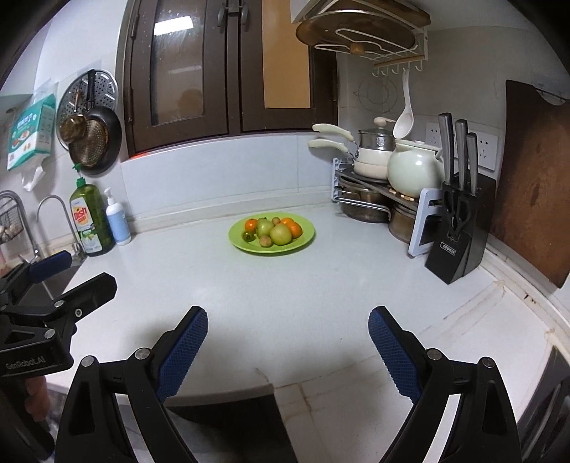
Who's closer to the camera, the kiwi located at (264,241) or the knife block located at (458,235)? the knife block
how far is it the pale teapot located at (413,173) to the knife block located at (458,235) 0.166 m
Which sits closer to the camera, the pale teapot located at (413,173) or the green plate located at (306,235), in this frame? the pale teapot
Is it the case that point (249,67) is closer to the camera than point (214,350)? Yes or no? no
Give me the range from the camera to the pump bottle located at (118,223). 0.517 m
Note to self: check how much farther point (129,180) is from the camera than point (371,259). 0.084 m
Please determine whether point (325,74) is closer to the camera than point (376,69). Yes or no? no
